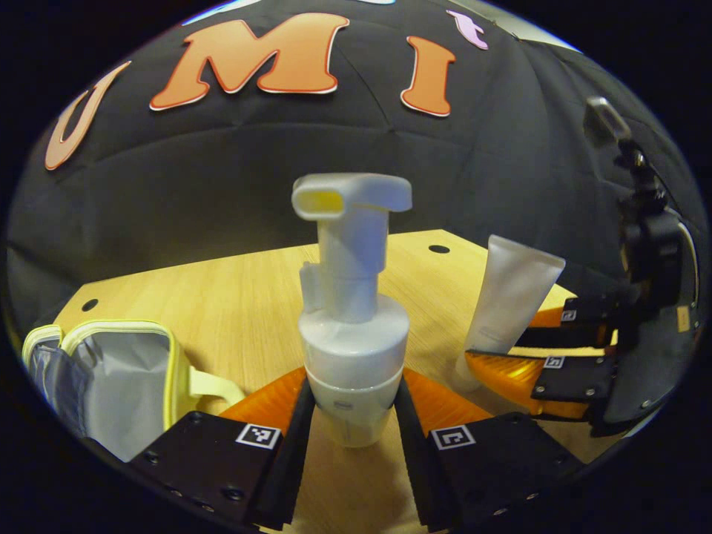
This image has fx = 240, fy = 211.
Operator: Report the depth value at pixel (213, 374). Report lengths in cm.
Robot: 22.1 cm
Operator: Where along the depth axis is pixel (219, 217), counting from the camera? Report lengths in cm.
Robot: 43.6 cm
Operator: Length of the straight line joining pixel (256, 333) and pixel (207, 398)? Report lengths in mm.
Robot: 132 mm
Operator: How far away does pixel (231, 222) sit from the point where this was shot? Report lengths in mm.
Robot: 454 mm
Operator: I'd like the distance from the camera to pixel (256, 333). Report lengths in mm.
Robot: 297 mm
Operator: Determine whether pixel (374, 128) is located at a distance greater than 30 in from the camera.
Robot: no
